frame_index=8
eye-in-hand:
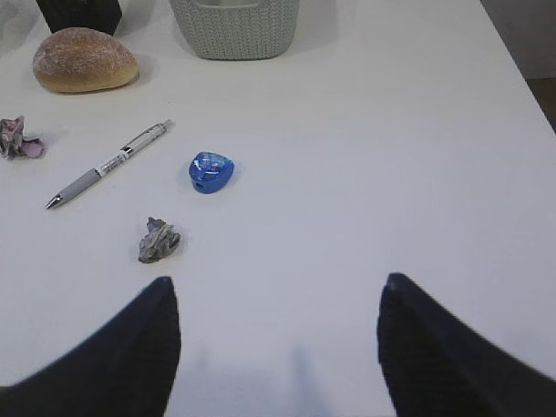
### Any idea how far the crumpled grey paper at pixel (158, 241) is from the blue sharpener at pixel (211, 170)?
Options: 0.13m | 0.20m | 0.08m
0.08m

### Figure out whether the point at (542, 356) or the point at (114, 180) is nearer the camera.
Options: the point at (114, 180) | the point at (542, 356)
the point at (542, 356)

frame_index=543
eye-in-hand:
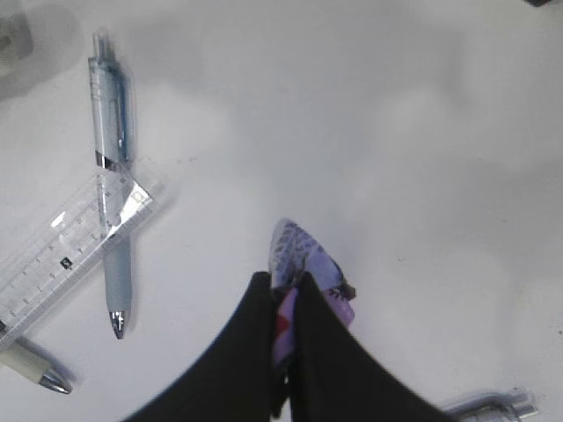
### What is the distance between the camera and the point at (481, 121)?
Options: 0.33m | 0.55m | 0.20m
0.20m

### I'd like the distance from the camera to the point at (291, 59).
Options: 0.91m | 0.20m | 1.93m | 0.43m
0.20m

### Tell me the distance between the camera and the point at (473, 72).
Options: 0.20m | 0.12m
0.20m

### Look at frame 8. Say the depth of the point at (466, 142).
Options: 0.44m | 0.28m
0.44m

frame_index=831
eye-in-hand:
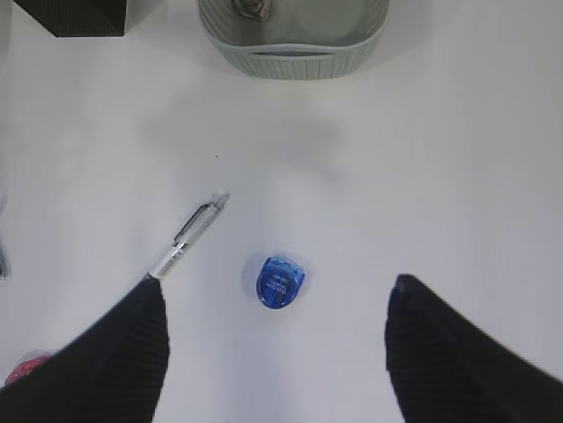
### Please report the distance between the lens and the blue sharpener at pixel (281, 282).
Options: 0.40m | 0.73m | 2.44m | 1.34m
0.40m

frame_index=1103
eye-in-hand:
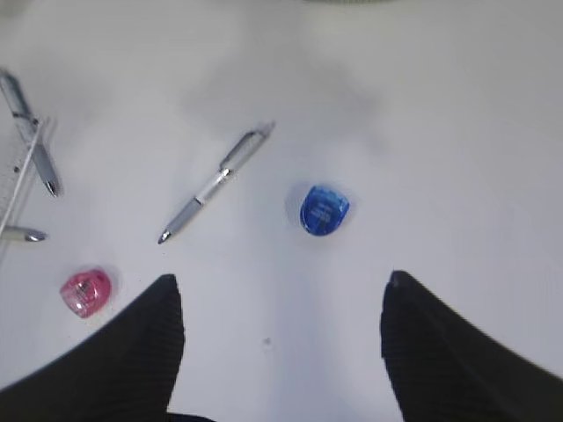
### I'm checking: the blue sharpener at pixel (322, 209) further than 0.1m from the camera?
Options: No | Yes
Yes

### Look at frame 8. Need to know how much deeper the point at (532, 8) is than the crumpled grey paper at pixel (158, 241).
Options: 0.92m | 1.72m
0.92m

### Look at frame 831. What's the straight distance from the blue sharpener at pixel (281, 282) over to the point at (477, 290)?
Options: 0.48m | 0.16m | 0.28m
0.16m

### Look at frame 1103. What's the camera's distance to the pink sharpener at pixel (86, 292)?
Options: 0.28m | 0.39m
0.39m

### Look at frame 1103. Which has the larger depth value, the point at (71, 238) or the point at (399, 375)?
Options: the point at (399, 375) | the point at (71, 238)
the point at (71, 238)

